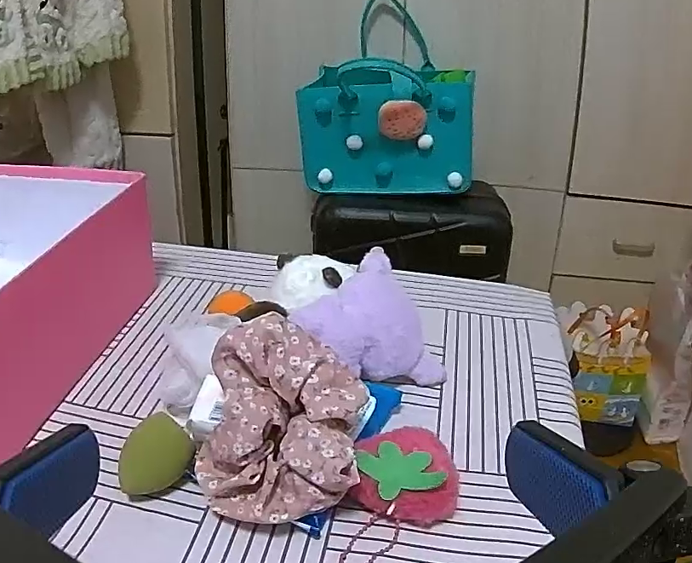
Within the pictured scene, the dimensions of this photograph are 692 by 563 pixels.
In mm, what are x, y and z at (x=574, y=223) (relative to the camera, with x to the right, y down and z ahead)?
(478, -121, 1265)

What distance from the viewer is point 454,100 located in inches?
39.95

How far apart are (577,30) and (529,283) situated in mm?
544

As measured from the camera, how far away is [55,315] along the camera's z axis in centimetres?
39.6

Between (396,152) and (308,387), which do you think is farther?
(396,152)

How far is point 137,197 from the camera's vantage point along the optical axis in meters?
0.50

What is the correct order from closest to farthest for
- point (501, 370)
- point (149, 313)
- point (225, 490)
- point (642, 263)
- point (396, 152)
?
1. point (225, 490)
2. point (501, 370)
3. point (149, 313)
4. point (396, 152)
5. point (642, 263)

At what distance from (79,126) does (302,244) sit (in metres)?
0.57

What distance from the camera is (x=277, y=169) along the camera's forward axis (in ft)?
4.21

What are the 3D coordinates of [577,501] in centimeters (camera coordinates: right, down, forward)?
(4.0, 3.7, 9.8)

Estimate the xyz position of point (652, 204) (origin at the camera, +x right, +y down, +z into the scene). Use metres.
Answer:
(0.647, -0.161, 1.221)

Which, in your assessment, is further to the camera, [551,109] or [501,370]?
[551,109]

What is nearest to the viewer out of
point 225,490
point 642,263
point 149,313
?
point 225,490

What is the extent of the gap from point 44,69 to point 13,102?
1.141 ft

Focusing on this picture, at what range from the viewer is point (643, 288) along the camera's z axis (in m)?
1.31

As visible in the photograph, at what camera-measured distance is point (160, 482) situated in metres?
0.33

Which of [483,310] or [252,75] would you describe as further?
[252,75]

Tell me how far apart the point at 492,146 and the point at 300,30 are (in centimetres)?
43.6

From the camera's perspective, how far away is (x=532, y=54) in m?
1.12

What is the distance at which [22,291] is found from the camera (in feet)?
1.16

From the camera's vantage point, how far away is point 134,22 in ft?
4.17

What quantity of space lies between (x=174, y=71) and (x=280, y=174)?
0.35 meters

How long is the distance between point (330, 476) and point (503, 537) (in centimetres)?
10.9
